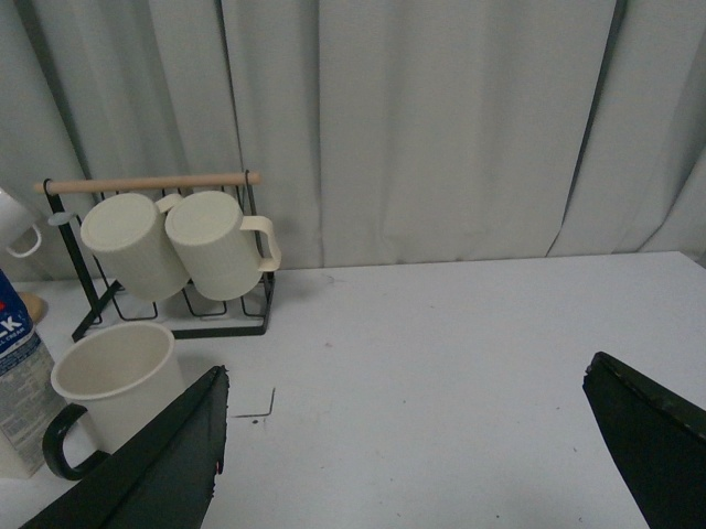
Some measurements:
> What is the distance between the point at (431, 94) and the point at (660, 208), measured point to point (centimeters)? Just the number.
37.6
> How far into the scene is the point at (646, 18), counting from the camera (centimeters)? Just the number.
44.9
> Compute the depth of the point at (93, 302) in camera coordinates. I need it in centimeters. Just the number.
53.5
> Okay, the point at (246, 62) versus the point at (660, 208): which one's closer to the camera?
point at (246, 62)
